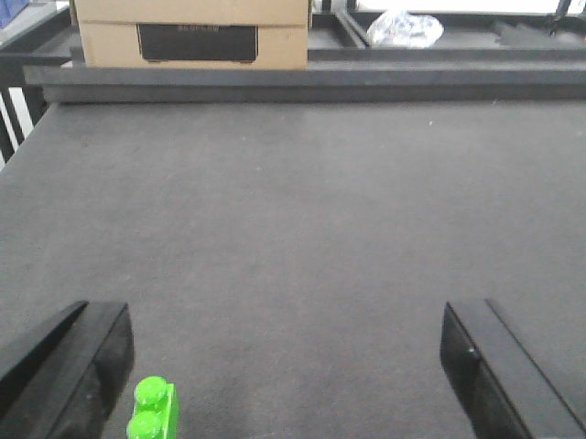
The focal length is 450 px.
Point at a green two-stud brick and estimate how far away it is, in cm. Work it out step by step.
Position in the image: (154, 412)
Endpoints: (134, 407), (179, 407)
Apparent size = 179 - 134 = 45 px
Real size ≈ 4.0 cm
Depth = focal length · real size / apparent size = 450 · 4.0 / 45 = 40.0 cm
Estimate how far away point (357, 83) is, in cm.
102.9
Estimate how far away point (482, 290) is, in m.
0.559
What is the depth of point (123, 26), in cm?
95.0
